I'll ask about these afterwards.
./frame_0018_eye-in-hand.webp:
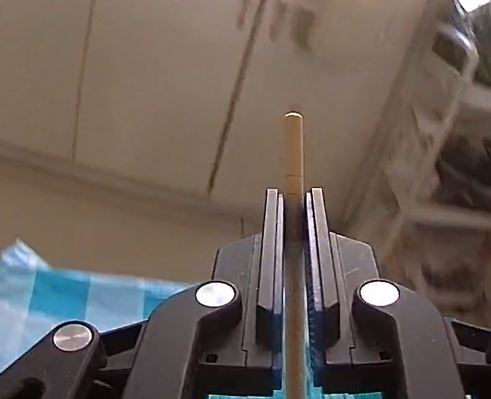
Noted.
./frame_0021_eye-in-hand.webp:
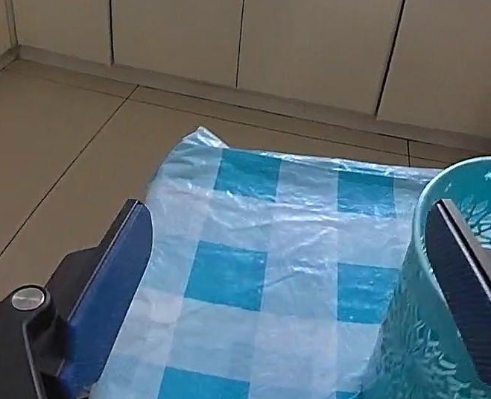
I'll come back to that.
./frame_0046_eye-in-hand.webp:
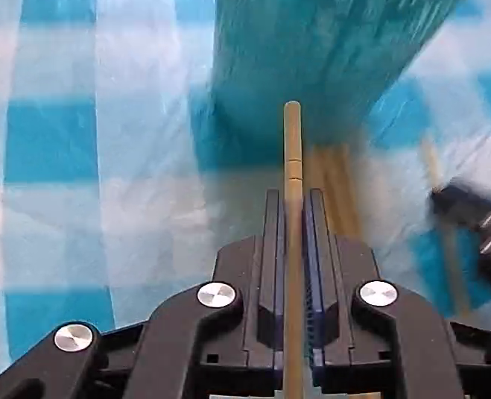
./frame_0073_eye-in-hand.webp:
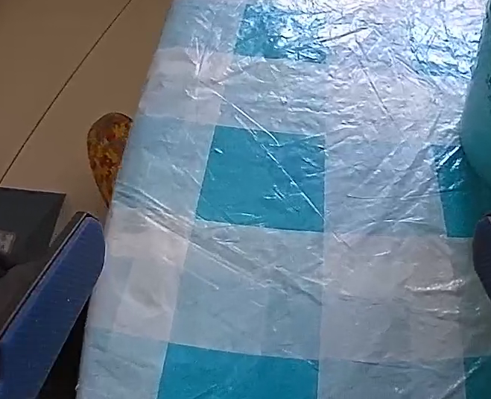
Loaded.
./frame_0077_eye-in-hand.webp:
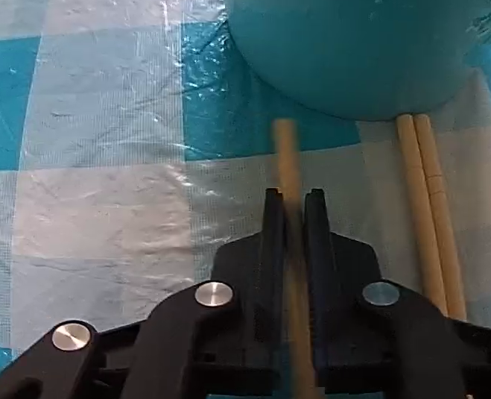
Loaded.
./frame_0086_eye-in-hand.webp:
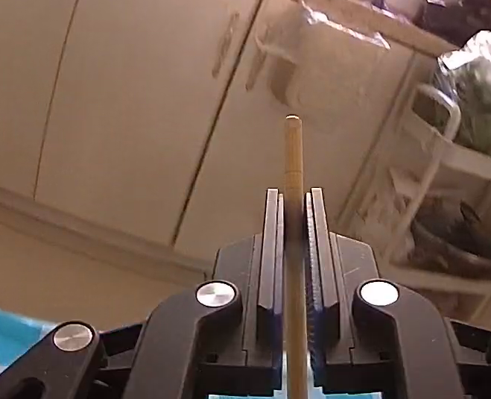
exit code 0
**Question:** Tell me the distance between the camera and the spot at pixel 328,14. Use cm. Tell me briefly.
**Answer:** The depth is 87.7 cm.

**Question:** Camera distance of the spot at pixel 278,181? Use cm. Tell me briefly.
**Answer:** I'd estimate 106.5 cm.

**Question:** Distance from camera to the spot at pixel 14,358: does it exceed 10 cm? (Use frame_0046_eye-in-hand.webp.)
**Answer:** yes

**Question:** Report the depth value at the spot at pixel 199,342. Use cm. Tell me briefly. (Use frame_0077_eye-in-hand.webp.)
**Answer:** Close to 7.9 cm.

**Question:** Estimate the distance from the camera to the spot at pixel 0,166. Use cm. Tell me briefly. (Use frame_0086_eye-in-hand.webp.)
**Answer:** Approximately 104.3 cm.

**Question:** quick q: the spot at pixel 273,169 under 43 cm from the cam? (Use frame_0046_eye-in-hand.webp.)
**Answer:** yes

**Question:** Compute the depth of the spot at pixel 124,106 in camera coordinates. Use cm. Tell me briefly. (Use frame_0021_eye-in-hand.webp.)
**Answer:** Somewhere near 121.6 cm.

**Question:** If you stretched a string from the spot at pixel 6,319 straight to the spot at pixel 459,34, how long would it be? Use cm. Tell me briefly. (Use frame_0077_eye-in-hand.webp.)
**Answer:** 14.9 cm

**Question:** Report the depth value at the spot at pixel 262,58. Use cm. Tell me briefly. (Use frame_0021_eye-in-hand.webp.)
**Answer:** It's roughly 110.9 cm from the lens.

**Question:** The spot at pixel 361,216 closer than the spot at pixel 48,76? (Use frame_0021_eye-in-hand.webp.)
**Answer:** yes

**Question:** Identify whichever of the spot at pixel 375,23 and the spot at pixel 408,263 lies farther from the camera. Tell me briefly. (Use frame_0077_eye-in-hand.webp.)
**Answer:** That's the spot at pixel 408,263.

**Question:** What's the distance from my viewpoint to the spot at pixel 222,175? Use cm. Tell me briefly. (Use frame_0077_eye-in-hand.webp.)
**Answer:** Its depth is about 13.8 cm.

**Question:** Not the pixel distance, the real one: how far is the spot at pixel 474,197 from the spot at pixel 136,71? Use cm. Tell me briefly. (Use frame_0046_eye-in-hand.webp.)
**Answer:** About 21.8 cm, straight-line.

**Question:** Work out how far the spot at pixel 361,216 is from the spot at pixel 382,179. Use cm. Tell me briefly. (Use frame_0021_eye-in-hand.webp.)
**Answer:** About 5.1 cm.

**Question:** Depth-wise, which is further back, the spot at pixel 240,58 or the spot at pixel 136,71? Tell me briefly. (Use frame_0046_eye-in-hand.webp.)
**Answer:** The more distant is the spot at pixel 136,71.

